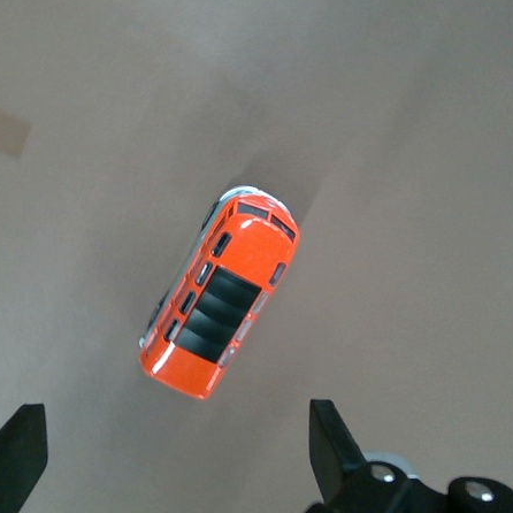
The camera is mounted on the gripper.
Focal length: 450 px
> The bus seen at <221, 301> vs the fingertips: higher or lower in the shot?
higher
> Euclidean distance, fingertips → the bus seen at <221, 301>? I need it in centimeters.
8.2 centimeters
